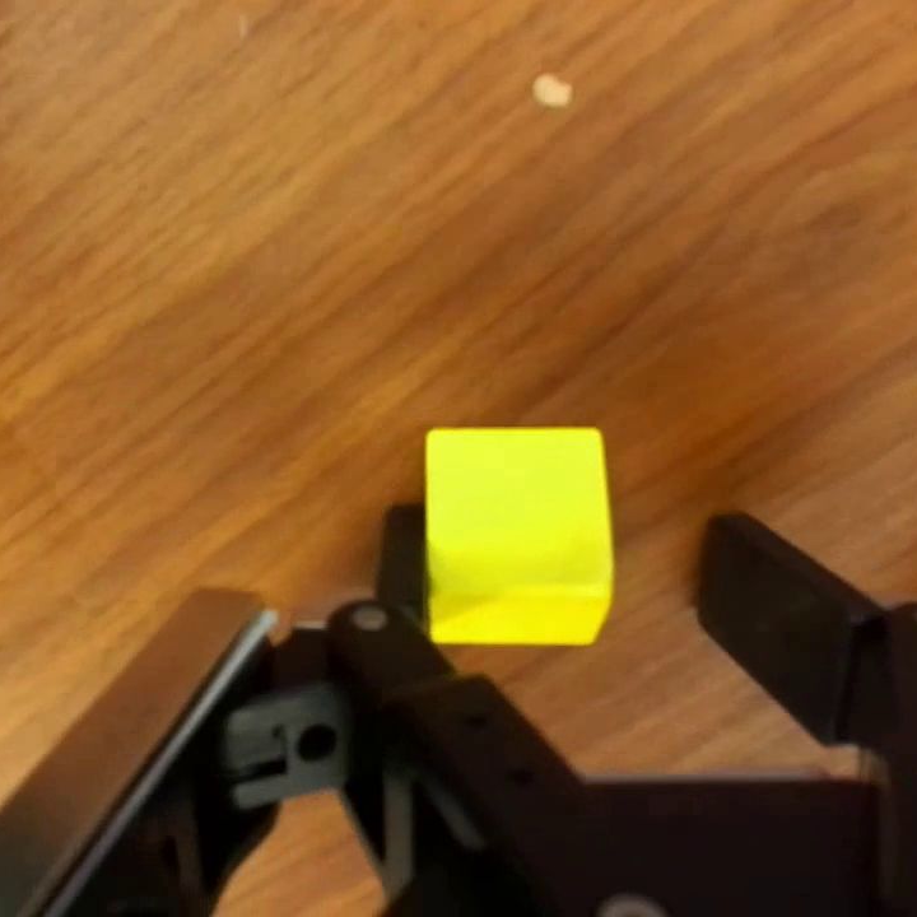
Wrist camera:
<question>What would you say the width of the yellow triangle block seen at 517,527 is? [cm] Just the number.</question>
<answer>3.0</answer>
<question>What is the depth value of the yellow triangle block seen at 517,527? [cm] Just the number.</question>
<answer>15.4</answer>
